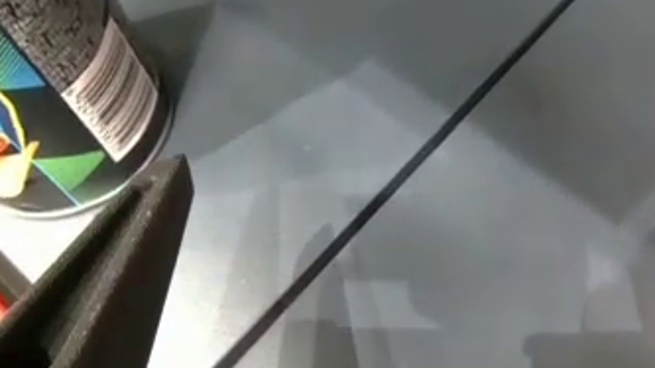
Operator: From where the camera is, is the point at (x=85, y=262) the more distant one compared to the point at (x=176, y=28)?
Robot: no
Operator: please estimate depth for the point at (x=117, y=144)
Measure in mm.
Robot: 199
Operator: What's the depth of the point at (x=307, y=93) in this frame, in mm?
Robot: 222
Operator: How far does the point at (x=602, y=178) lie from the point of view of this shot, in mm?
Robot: 197
